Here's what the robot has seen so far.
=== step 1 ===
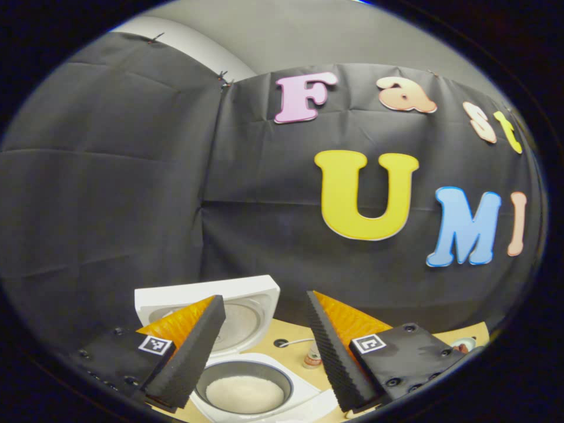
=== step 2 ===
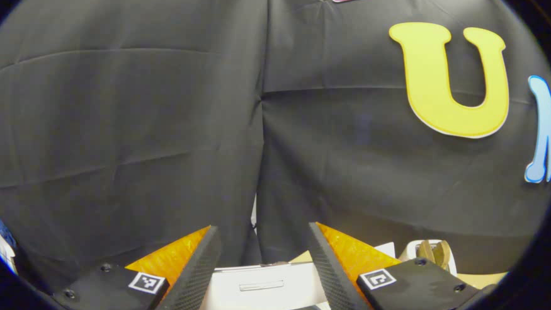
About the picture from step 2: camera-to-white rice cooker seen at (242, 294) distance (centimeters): 10
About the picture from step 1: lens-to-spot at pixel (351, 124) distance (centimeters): 60
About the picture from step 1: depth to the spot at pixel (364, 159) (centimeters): 58
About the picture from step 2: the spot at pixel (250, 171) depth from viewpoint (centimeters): 66
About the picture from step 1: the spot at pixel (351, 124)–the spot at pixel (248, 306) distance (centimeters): 72
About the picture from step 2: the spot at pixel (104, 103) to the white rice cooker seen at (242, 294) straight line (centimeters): 56
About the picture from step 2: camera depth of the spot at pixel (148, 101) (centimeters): 44
